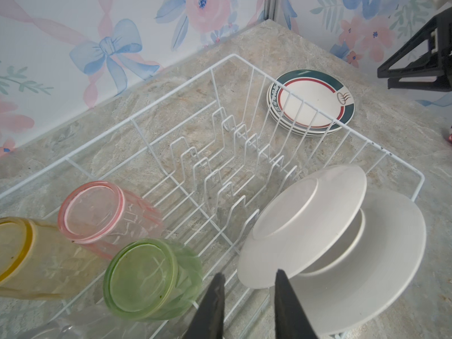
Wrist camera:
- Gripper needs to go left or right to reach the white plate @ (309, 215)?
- Pretty sure it's right.
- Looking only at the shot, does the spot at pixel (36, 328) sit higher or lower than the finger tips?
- The spot at pixel (36, 328) is lower in the shot.
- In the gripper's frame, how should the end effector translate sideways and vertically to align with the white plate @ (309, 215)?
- The sideways and vertical offset from the gripper's axis to the white plate @ (309, 215) is 6.0 cm to the right and 2.3 cm down.
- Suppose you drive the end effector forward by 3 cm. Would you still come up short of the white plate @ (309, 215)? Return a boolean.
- True
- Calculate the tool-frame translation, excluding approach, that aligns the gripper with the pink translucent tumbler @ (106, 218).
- You'd move 14.2 cm to the left and 3.9 cm down.
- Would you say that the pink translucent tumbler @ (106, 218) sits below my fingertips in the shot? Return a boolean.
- False.
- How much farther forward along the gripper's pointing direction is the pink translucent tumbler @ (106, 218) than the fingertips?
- Roughly 9.7 cm ahead of the tips.
